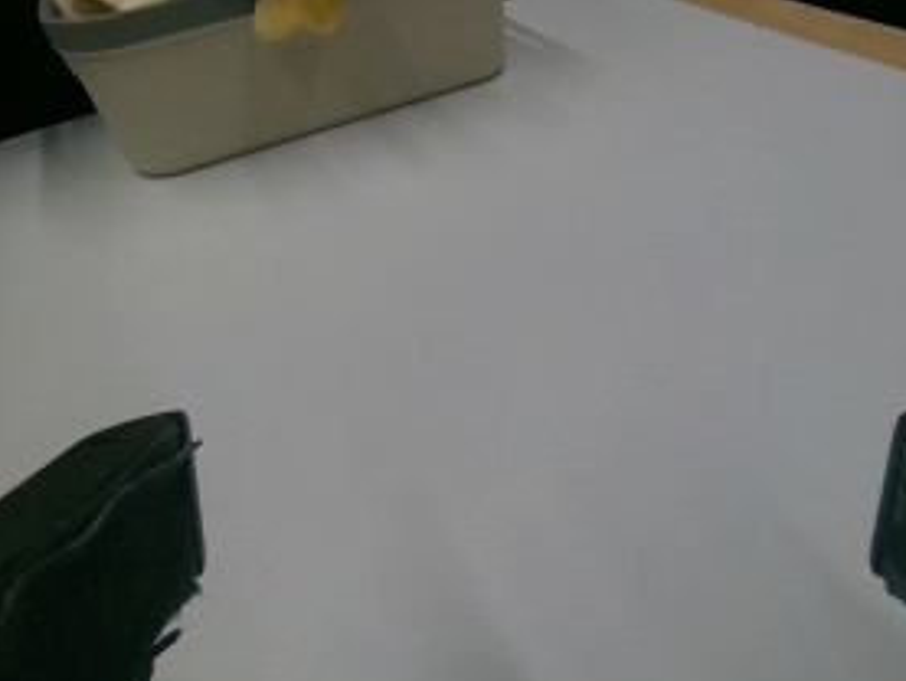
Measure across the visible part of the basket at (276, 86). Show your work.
Physical size ≈ 21.6 cm
Opposite edges: (86, 86), (466, 86)
Size in pixels = 466 − 86 = 380 px
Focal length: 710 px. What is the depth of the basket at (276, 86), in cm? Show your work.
Distance = focal length × physical size ÷ size in pixels = 710 × 21.6 ÷ 380 = 40.4 cm
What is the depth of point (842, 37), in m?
0.487
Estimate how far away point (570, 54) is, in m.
0.478
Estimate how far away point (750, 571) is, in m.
0.189
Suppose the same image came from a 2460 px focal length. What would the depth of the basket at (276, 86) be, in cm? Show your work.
Distance = focal length × physical size ÷ size in pixels = 2460 × 21.6 ÷ 380 = 139.8 cm
